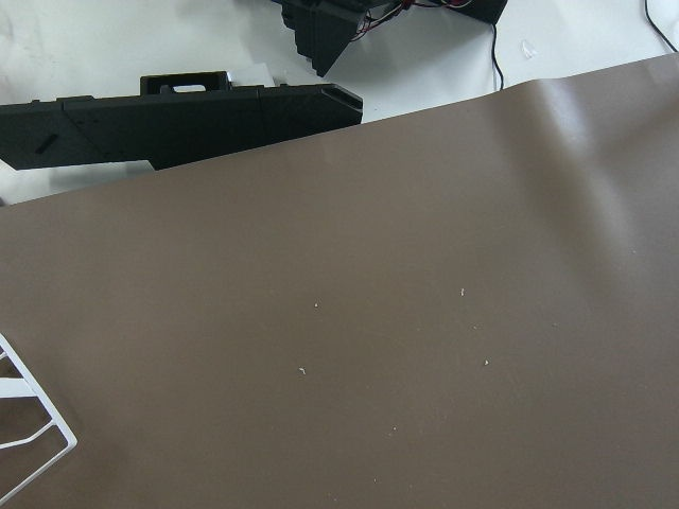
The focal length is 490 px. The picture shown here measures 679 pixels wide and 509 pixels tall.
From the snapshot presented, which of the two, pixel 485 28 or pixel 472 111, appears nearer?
pixel 472 111

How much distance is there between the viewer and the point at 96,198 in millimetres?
495

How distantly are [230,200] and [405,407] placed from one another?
0.876 ft

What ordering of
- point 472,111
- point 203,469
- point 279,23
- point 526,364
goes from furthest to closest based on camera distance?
point 279,23 → point 472,111 → point 526,364 → point 203,469

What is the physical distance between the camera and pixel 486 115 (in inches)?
21.44

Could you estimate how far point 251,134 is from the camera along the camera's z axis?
0.543 metres

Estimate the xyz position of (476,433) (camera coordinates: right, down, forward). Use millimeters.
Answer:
(128, 165, 463)

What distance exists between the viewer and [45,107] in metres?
0.462

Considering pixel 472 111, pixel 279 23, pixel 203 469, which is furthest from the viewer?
pixel 279 23

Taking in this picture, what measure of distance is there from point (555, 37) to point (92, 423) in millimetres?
753

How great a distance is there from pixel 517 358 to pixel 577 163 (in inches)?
8.87

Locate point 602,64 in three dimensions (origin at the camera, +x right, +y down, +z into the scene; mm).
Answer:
(373, -276, 701)

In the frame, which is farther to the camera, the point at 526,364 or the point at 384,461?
the point at 526,364

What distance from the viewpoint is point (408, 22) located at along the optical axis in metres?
0.691

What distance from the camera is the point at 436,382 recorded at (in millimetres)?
472

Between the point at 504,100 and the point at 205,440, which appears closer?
the point at 205,440

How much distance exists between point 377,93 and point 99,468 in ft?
1.753

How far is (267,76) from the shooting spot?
0.629 meters

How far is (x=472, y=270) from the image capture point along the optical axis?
0.501 meters

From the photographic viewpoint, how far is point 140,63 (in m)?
0.649

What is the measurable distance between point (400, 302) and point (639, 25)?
58.9 centimetres

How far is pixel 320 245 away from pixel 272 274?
5.7 centimetres

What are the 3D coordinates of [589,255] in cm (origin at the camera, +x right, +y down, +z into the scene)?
(25.9, -0.2, 51.3)
